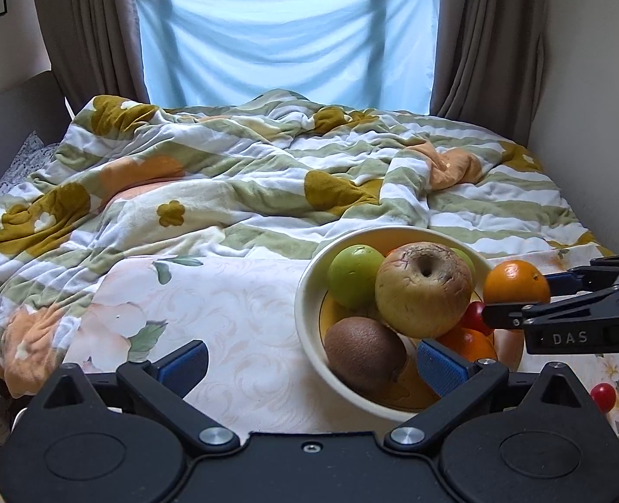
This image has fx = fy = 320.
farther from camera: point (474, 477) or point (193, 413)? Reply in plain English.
That's point (193, 413).

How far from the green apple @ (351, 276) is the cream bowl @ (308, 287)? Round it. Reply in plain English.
Estimated: 4 centimetres.

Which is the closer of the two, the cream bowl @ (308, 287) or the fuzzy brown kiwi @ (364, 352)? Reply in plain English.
It's the fuzzy brown kiwi.

